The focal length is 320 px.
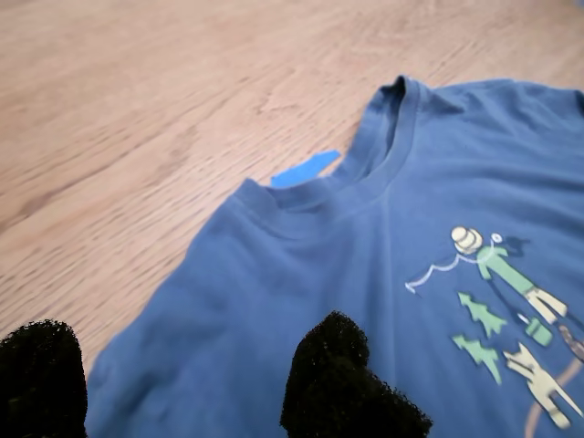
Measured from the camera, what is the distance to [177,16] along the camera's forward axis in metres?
0.311

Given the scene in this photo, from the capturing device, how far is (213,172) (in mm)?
222

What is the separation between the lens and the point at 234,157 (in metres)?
0.231

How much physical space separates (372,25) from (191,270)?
1.083 ft

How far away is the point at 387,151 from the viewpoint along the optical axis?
243 mm

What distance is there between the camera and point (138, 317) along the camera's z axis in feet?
0.518

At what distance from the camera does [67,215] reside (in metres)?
0.190

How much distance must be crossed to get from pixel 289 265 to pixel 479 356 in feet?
0.369

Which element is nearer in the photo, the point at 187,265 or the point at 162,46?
the point at 187,265

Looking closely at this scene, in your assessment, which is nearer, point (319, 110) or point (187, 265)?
point (187, 265)

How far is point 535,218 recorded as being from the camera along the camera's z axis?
0.225 metres

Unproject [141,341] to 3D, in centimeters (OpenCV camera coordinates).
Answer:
(-7.1, 6.0, 15.1)

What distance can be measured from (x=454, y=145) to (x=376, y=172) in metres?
0.080

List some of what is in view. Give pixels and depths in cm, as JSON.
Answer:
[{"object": "collar", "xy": [365, 174], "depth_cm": 22.9}]

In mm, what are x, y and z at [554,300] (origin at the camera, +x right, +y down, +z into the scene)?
(161, 51, 192)

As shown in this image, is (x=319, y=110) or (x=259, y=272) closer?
(x=259, y=272)

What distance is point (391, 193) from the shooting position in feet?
0.724
